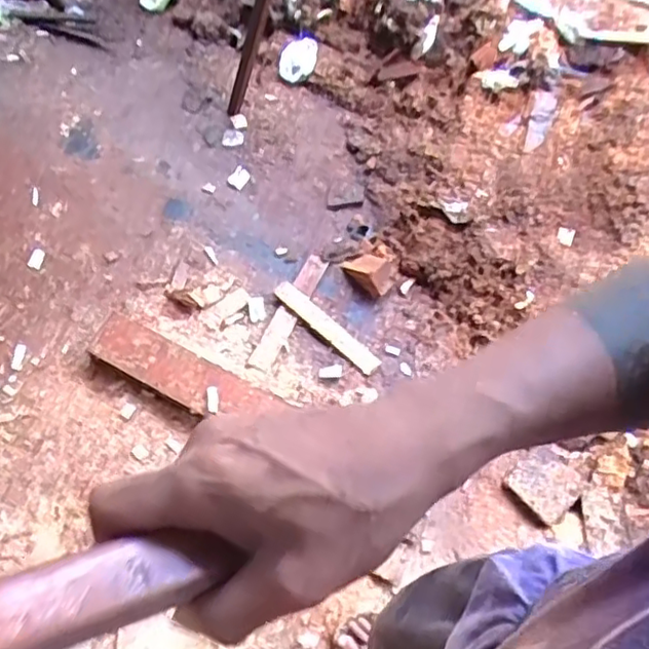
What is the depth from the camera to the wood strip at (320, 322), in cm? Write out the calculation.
Edge pixels: (277, 285), (375, 370)
Real span across the line of sight ≈ 30.2 cm
Apparent span = sqrt((375 - 277)^2 + (370 - 285)^2) = 130 px
Focal length ≈ 650 px
Distance from the camera = focal length * real span / apparent span = 650 * 30.2 / 130 = 151.0 cm
